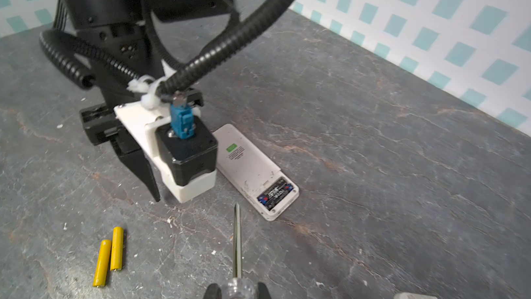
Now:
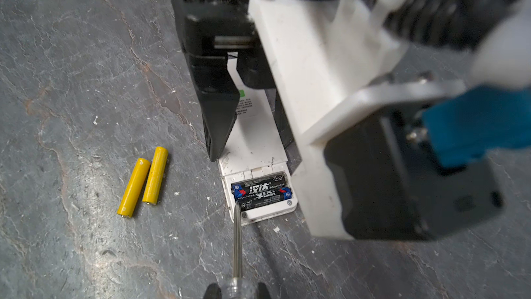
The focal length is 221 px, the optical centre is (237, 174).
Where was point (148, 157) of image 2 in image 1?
[108, 237]
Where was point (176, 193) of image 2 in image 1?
[136, 255]
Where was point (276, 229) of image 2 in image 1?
[213, 252]
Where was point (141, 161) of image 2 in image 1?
[104, 242]
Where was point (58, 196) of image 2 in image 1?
[45, 292]
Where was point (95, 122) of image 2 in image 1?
[65, 227]
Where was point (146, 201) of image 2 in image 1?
[113, 269]
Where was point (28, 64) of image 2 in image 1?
[6, 205]
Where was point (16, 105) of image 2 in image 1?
[2, 238]
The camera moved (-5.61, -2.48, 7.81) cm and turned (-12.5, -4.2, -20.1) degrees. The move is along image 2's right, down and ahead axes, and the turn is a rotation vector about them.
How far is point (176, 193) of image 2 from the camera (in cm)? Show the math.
Same point in image 1: (136, 255)
Lens distortion: small
With the camera's turn undone = (136, 255) rotated by (12.5, 4.2, 20.1) degrees = (146, 169)
Shift in x = 146 - 176 = -30 px
Pixels from centre = 146 - 237 = -91 px
Depth = (focal length · move right - pixels from centre · move ahead) / shift = (221 · (-5.61) - (-91) · 7.81) / (-30) = (-1239.81 - (-710.71)) / (-30) = -529.1 / (-30) = 17.6 cm
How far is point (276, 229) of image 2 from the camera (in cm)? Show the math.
Same point in image 1: (213, 252)
Lens distortion: small
With the camera's turn undone = (213, 252) rotated by (12.5, 4.2, 20.1) degrees = (214, 192)
Shift in x = 214 - 276 = -62 px
Pixels from centre = 214 - 237 = -23 px
Depth = (focal length · move right - pixels from centre · move ahead) / shift = (221 · (-5.61) - (-23) · 7.81) / (-62) = (-1239.81 - (-179.63)) / (-62) = -1060.18 / (-62) = 17.1 cm
